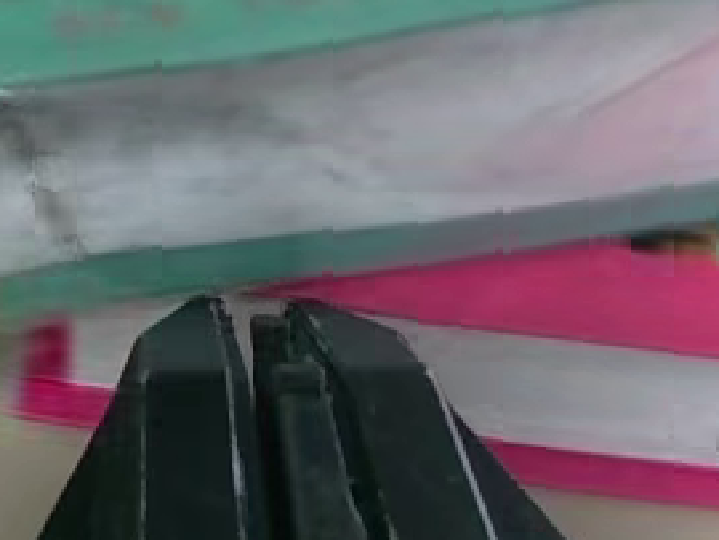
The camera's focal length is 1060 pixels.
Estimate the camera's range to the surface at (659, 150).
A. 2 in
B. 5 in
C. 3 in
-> B.
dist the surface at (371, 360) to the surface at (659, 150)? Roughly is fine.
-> 2 in
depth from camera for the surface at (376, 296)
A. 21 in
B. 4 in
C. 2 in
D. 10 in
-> B.
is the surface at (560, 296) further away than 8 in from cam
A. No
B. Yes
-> A.
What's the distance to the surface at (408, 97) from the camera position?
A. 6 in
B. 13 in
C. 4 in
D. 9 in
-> C.
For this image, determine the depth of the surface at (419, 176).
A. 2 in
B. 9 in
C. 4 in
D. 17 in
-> C.
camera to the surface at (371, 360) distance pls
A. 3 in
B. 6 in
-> A.
